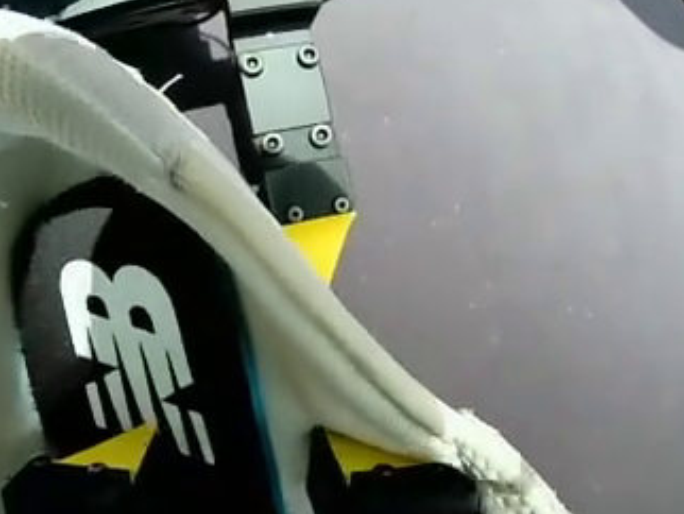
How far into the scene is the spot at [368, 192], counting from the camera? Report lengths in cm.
approx. 15.9 cm

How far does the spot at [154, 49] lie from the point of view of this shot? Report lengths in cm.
approx. 15.8 cm

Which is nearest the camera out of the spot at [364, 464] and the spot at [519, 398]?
the spot at [364, 464]

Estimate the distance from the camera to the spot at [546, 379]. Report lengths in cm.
approx. 15.6 cm

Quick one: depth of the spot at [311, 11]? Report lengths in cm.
approx. 9.5 cm

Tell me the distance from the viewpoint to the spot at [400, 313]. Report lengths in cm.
approx. 15.2 cm

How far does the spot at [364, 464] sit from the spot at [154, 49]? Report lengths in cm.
approx. 16.7 cm

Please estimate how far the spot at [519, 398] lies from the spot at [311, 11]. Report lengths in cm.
approx. 14.3 cm

